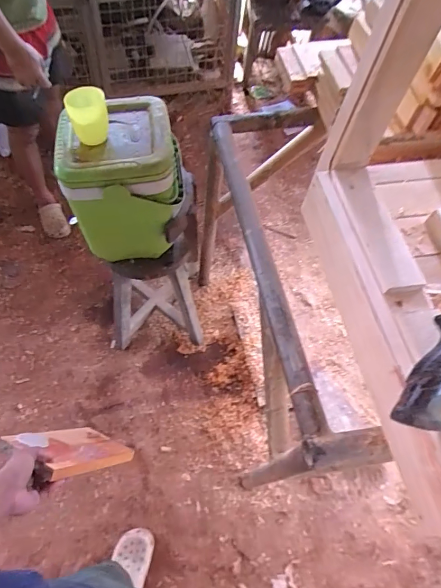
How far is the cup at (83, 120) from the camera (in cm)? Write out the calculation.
Endpoints: (88, 86), (88, 146)
Actual size: about 13.1 cm
Size in the image = 146 - 86 = 60 px
Focal length: about 380 px
Depth = focal length * actual size / size in the image = 380 * 13.1 / 60 = 83.0 cm
